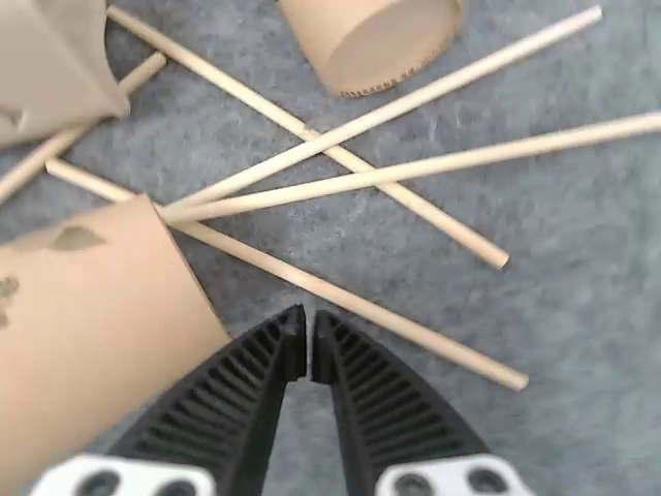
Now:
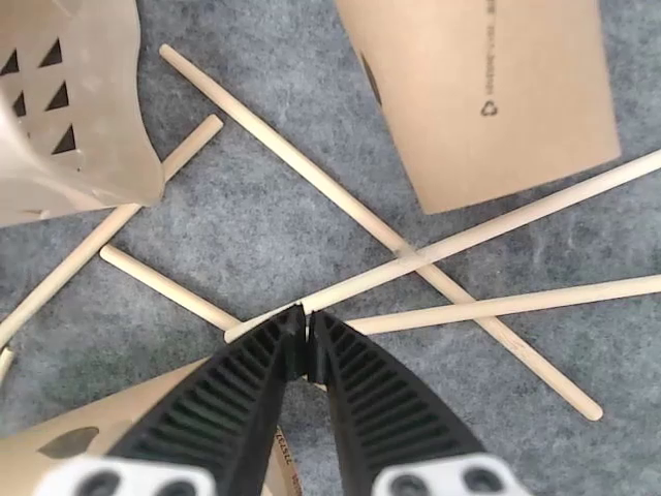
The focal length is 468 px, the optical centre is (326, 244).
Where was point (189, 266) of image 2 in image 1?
[128, 174]
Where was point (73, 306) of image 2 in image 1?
[19, 220]
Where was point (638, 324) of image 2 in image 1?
[530, 188]
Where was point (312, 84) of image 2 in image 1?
[233, 29]
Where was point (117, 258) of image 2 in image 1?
[61, 168]
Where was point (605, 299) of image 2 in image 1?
[494, 164]
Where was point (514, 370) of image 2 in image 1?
[428, 235]
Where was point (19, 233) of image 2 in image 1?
out of view
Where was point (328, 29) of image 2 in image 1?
out of view
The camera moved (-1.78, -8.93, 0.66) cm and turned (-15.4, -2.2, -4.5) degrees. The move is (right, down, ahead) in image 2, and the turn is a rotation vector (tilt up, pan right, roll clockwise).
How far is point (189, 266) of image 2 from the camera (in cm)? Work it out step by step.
Match in image 1: (128, 174)
Lens distortion: small
Without the rotation = (128, 174) rotated by (15.4, 2.2, 4.5) degrees = (145, 23)
Disparity in y = 23 - 266 = -243 px
Pixels from centre = 23 - 244 = -221 px
Depth = (focal length × move down - pixels from centre × move ahead) / disparity = (468 × (-8.93) - (-221) × 0.66) / (-243) = (-4179.24 - (-145.86)) / (-243) = -4033.38 / (-243) = 16.6 cm
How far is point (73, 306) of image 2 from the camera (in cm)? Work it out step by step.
Match in image 1: (19, 220)
Lens distortion: small
Without the rotation = (19, 220) rotated by (15.4, 2.2, 4.5) degrees = (35, 66)
Disparity in y = 66 - 306 = -240 px
Pixels from centre = 66 - 244 = -178 px
Depth = (focal length × move down - pixels from centre × move ahead) / disparity = (468 × (-8.93) - (-178) × 0.66) / (-240) = (-4179.24 - (-117.48)) / (-240) = -4061.76 / (-240) = 16.9 cm
